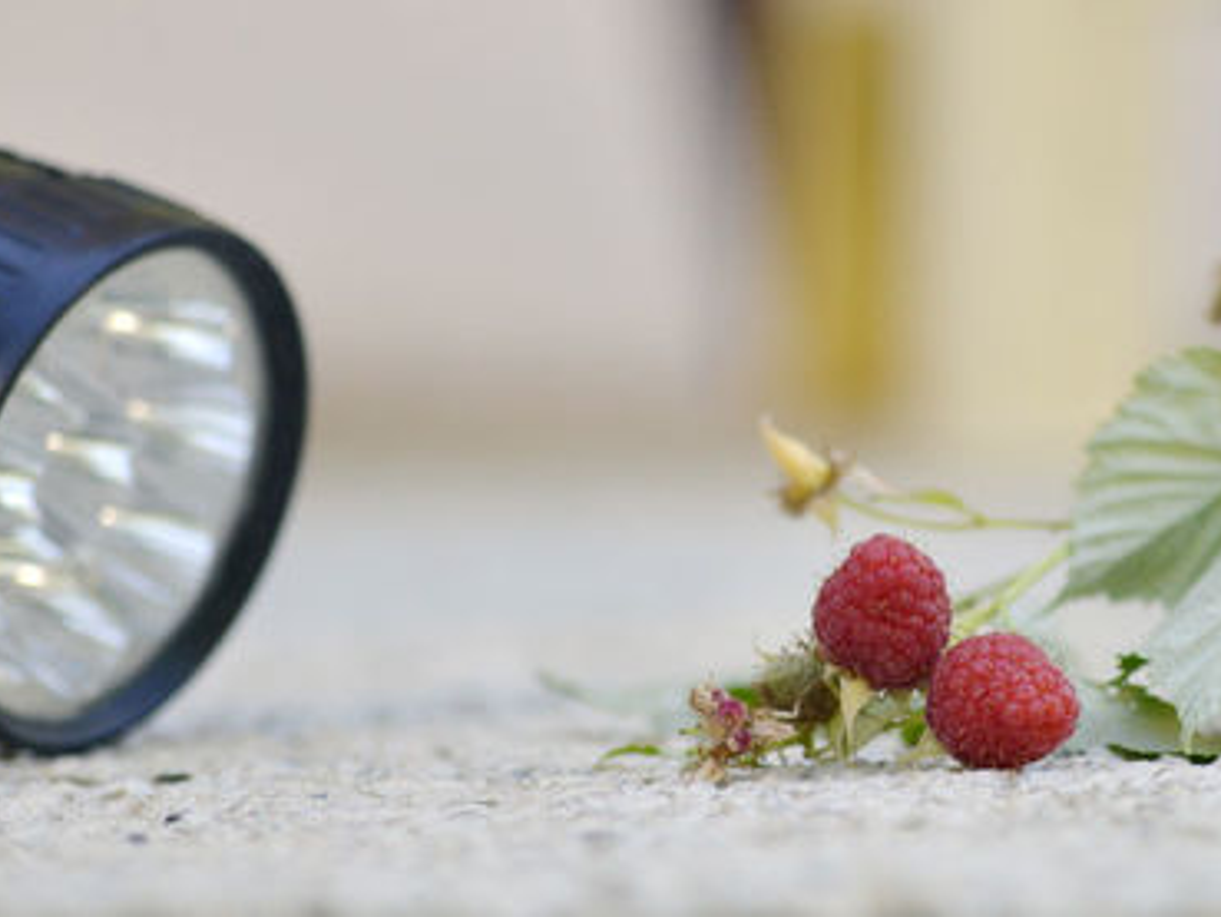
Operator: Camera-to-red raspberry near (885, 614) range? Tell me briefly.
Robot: 0.406 meters, roughly.
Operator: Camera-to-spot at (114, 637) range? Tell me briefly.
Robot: 0.473 meters, roughly.
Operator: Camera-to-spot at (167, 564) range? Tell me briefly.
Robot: 0.477 meters, roughly.
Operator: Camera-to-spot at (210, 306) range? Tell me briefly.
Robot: 0.462 meters, roughly.
